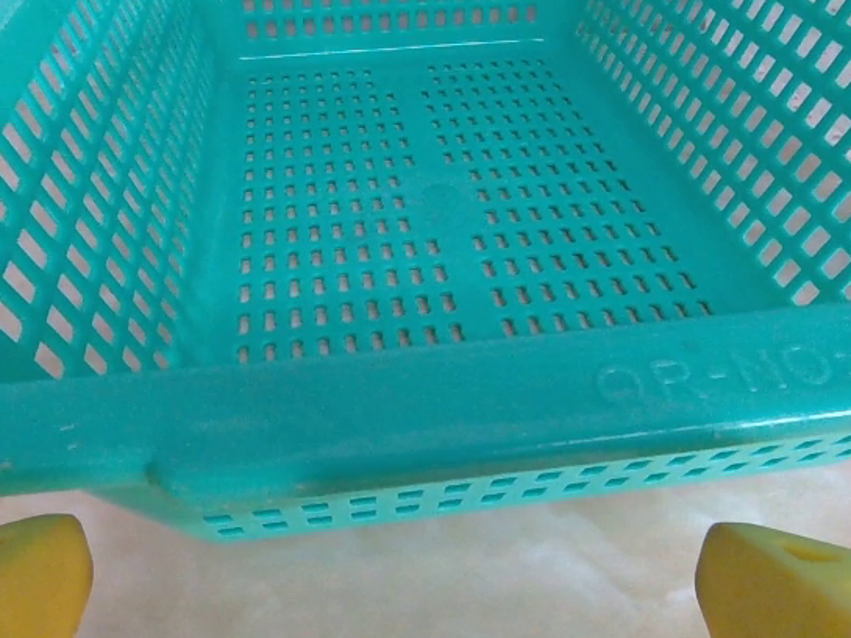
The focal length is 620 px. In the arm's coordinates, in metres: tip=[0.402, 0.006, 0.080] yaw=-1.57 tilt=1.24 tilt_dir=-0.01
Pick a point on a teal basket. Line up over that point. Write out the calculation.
Teal basket: at (288, 241)
Spot straight below the gripper: (391, 551)
Error right in the picture ≈ -0.039 m
Error up in the picture ≈ 0.153 m
Picture right, in the arm's axes = (cos(yaw), sin(yaw)) = (cos(-1.57), sin(-1.57)) = (0.001, -1.000)
Picture up, in the arm's axes = (-sin(yaw), cos(yaw)) = (1.000, 0.001)
Move = error right * picture right + error up * picture up = -0.039 * (0.001, -1.000) + 0.153 * (1.000, 0.001) = (0.153, 0.039) m
Target = tip + move = (0.402, 0.006) + (0.153, 0.039) = (0.555, 0.045) m
Distance to move = sqrt(0.153^2 + 0.039^2) = 0.158 m
Lined up to begin with (within 0.02 m)? 0.158 >= 0.02, so no
